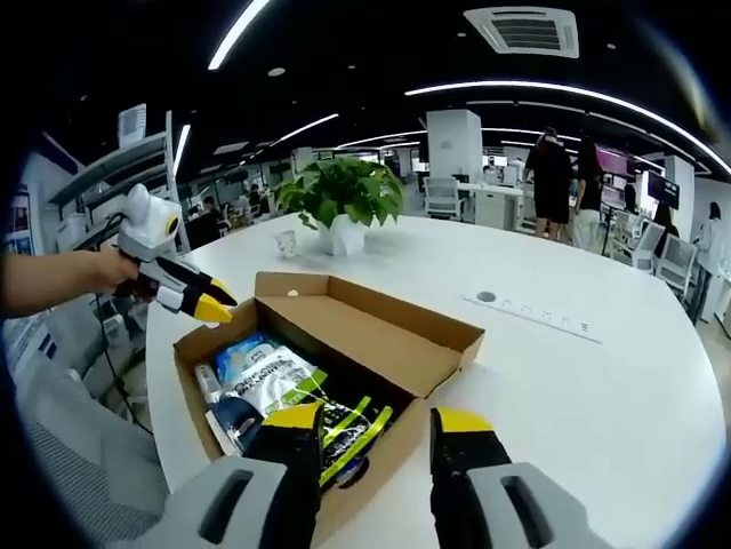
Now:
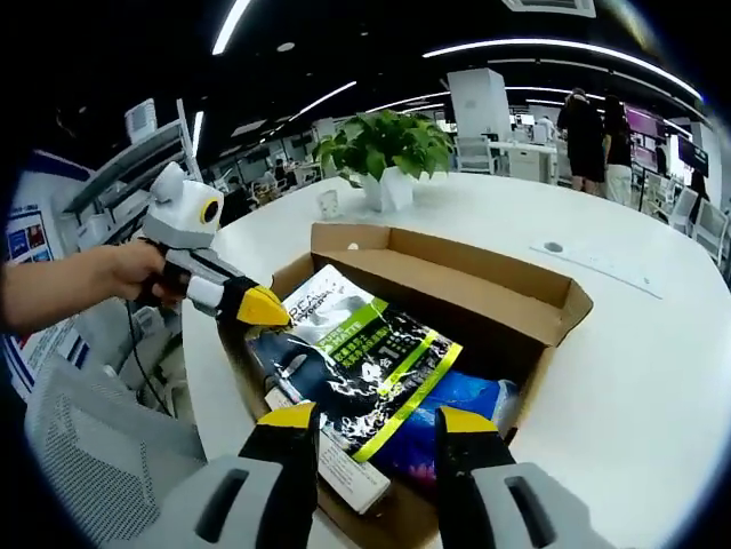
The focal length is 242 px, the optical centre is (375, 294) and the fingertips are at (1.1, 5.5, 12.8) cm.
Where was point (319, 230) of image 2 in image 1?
[262, 278]
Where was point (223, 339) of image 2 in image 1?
[177, 362]
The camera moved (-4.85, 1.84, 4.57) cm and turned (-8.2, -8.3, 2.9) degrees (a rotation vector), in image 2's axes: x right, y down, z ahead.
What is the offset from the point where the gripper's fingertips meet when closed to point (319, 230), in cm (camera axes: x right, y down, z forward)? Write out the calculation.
Match in image 1: (262, 278)
Lens distortion: too large to triangulate
Estimated depth ≈ 31.4 cm
Right of the camera ≈ -7.7 cm
Down from the camera ≈ -8.7 cm
Offset = (right, down, depth) - fingertips = (-7.7, -8.7, 31.4) - (1.1, 5.5, 12.8) = (-8.8, -14.2, 18.6) cm
If I closed now, would that point be between the fingertips? no
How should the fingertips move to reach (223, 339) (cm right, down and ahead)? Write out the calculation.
Match in image 1: (177, 362)
Lens distortion: too large to triangulate
Estimated depth ≈ 20.6 cm
Right of the camera ≈ -15.4 cm
Down from the camera ≈ 4.5 cm
Offset = (right, down, depth) - fingertips = (-15.4, 4.5, 20.6) - (1.1, 5.5, 12.8) = (-16.5, -1.0, 7.8) cm
If I closed now, would that point be between the fingertips? no
